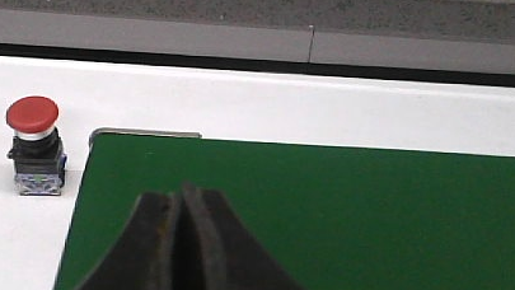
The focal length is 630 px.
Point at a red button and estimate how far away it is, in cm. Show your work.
Location: (32, 116)
Edge pixels: (6, 115), (57, 115)
Size in the image = 57 - 6 = 51 px
True size ≈ 3.7 cm
Distance from the camera = focal length · true size / size in the image = 630 · 3.7 / 51 = 45.7 cm
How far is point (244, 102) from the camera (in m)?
0.597
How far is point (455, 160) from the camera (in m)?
0.434
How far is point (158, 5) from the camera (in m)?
0.600
